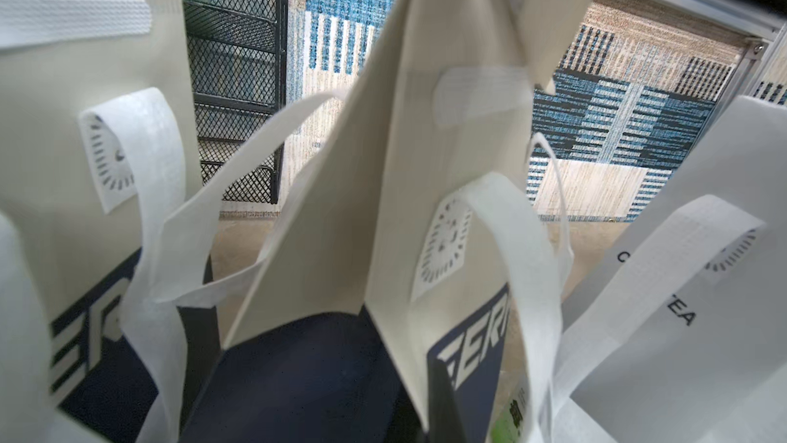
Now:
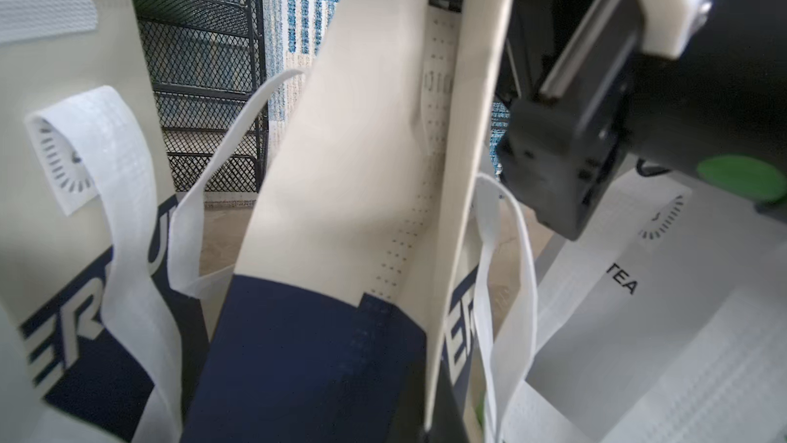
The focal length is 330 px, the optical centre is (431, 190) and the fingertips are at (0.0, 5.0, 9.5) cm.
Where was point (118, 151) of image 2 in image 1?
[158, 153]
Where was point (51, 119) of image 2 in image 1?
[103, 116]
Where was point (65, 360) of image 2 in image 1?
[88, 362]
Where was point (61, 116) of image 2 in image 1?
[112, 114]
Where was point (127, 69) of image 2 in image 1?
[172, 74]
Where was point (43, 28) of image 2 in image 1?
[104, 29]
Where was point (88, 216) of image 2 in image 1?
[124, 215]
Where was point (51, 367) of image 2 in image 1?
[73, 369]
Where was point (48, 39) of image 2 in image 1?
[107, 39]
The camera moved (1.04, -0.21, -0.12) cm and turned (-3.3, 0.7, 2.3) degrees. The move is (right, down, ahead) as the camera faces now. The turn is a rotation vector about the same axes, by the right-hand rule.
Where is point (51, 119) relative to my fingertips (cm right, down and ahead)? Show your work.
In image 1: (103, 116)
Lens distortion: small
With the camera's turn undone = (103, 116) rotated by (3.3, -0.7, -2.3) degrees = (87, 108)
Parallax in x = 87 - 51 = 36 px
Pixels from centre = 87 - 431 = -344 px
Depth = (focal length * move right - pixels from centre * move ahead) / parallax = (330 * 1.04 - (-344) * (-0.12)) / 36 = (343.2 - 41.28) / 36 = 301.92 / 36 = 8.4 cm
Right of the camera = (x - centre x) * depth / focal length = (51 - 431) * 8.4 / 330 = -9.7 cm
Down from the camera = (y - centre y) * depth / focal length = (119 - 190) * 8.4 / 330 = -1.8 cm
From the fingertips = (right, down, depth) - fingertips = (-9.7, -1.8, 8.4) - (0.0, 5.0, 9.5) = (-9.7, -6.8, -1.1) cm
If I closed now, would that point be between the fingertips? no
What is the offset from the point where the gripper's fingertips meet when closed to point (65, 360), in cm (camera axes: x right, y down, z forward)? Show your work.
In image 1: (88, 362)
Lens distortion: small
With the camera's turn undone = (88, 362) rotated by (3.3, -0.7, -2.3) degrees = (96, 354)
Parallax in x = 96 - 65 = 31 px
Pixels from centre = 96 - 431 = -335 px
Depth = (focal length * move right - pixels from centre * move ahead) / parallax = (330 * 1.04 - (-335) * (-0.12)) / 31 = (343.2 - 40.2) / 31 = 303 / 31 = 9.8 cm
Right of the camera: about -10.9 cm
Down from the camera: about 4.8 cm
From the fingertips = (right, down, depth) - fingertips = (-10.9, 4.8, 9.8) - (0.0, 5.0, 9.5) = (-10.9, -0.2, 0.3) cm
If I closed now, would that point be between the fingertips? no
